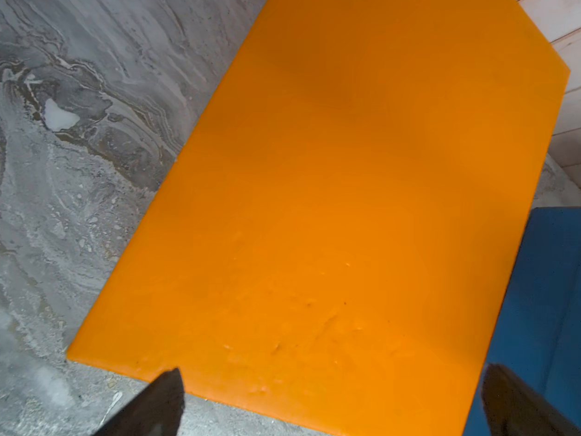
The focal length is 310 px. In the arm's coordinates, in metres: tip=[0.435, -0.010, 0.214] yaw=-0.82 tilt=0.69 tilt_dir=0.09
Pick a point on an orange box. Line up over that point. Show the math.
Orange box: pixel (312, 272)
Where the gripper would land: (267, 314)
Offset right in the picture ≈ 0.025 m
Offset up in the picture ≈ 0.019 m
Picture right, in the arm's axes = (cos(yaw), sin(yaw)) = (cos(-0.82), sin(-0.82)) = (0.682, -0.731)
Picture up, in the arm's axes = (-sin(yaw), cos(yaw)) = (0.731, 0.682)
Move = offset right · picture right + offset up · picture up = 0.025 · (0.682, -0.731) + 0.019 · (0.731, 0.682) = (0.031, -0.005) m
New position = tip + move = (0.435, -0.010) + (0.031, -0.005) = (0.466, -0.015) m
Length of the move = √(0.031² + (-0.005)²) = 0.031 m
Lined up to begin with (within 0.02 m)? 0.031 ≥ 0.02, so no
